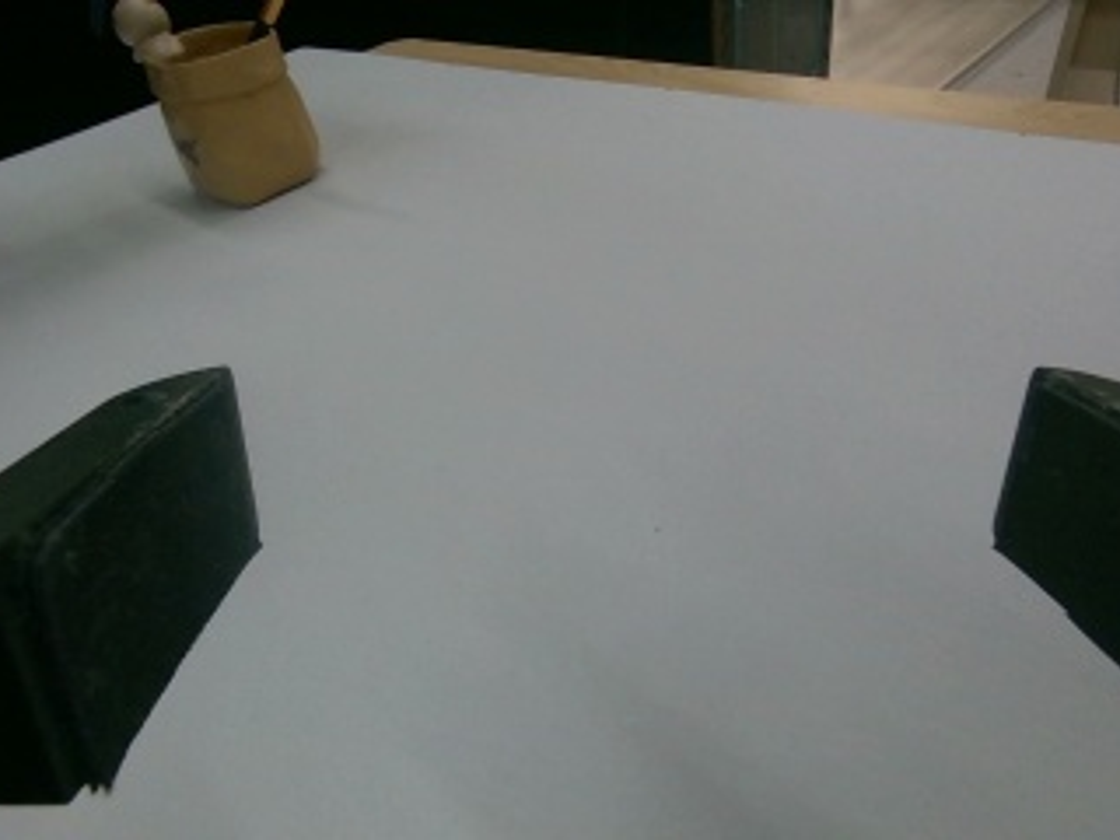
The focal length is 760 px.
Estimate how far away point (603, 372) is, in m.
0.260
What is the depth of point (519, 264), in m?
0.326
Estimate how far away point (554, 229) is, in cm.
34.6
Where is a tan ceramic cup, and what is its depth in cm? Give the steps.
Location: (236, 117)
Edges: (174, 137), (294, 88)
Size in the image = √((294 - 174)² + (137 - 88)²) = 130 px
True size ≈ 6.9 cm
Distance = focal length × true size / size in the image = 760 × 6.9 / 130 = 40.3 cm
